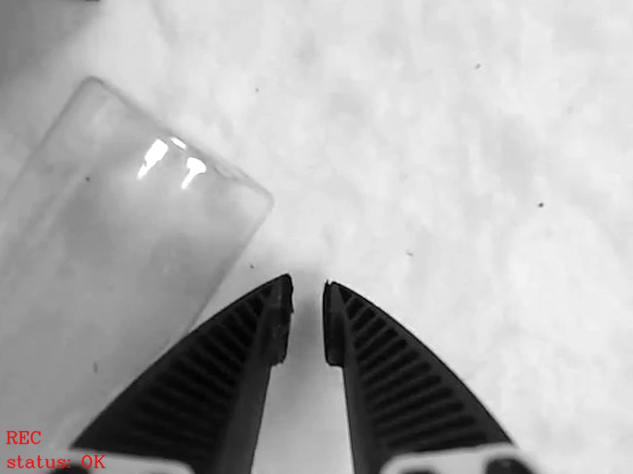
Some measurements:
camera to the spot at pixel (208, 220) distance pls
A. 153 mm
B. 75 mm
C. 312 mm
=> A
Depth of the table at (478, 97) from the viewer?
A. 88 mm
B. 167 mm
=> B
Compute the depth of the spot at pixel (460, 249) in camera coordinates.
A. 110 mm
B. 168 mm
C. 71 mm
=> B
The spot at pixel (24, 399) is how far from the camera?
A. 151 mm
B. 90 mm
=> A
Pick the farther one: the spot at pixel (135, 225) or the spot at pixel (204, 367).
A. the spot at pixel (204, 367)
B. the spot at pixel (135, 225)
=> B
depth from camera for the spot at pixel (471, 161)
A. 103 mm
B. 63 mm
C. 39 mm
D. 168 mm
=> D
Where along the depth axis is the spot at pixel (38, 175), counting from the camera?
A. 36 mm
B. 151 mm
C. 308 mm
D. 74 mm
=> B
